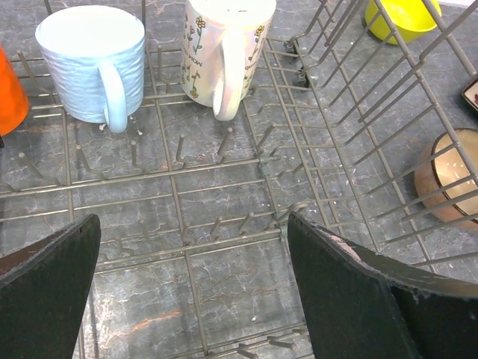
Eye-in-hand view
[request] Right or left: which direction should I push the light-blue mug at <92, 35> to close its gap with the photo's centre line?
1. left 2. right
[reply] 2. right
[request] If someone pokes the right side of the light-blue mug at <92, 35> from the camera's perspective, does it slide closer or farther with respect to the white patterned mug at <225, 29>?
1. closer 2. farther
[reply] 2. farther
